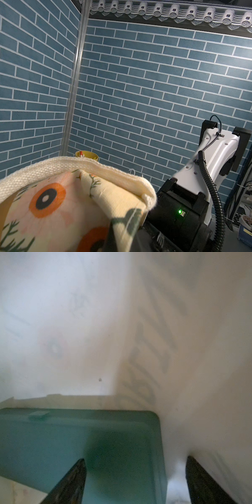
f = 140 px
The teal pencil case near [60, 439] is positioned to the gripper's left.
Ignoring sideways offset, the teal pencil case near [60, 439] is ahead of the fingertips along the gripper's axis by 7mm.
